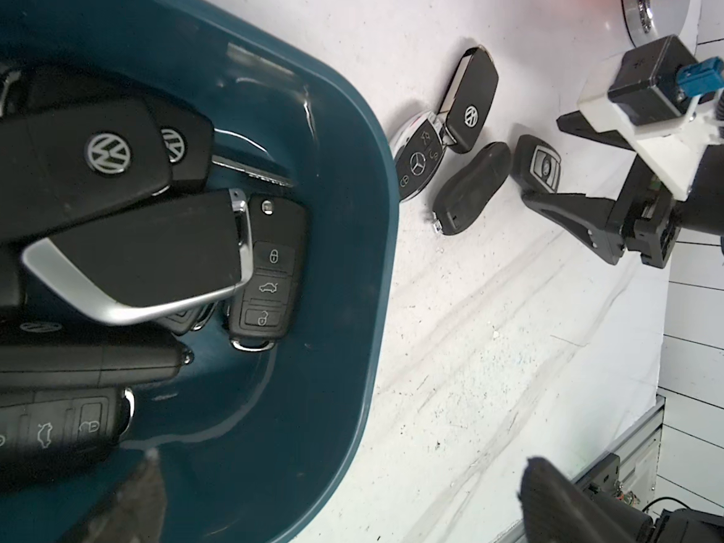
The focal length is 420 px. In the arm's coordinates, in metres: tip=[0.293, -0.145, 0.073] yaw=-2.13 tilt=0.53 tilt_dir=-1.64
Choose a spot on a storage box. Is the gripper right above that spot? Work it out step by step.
Storage box: pixel (337, 286)
Going straight down, the gripper lands at: (216, 298)
Gap right in the picture ≈ 0.051 m
Gap up in the picture ≈ 0.007 m
Picture right, in the arm's axes = (cos(yaw), sin(yaw)) = (cos(-2.13), sin(-2.13)) = (-0.531, -0.848)
Picture up, in the arm's axes = (-sin(yaw), cos(yaw)) = (0.848, -0.531)
Move = gap right * picture right + gap up * picture up = 0.051 * (-0.531, -0.848) + 0.007 * (0.848, -0.531) = (-0.021, -0.047) m
Goal = tip + move = (0.293, -0.145) + (-0.021, -0.047) = (0.272, -0.192) m
Length of the move = sqrt((-0.021)^2 + (-0.047)^2) = 0.051 m
Lined up (within 0.02 m)? 0.051 >= 0.02, so no
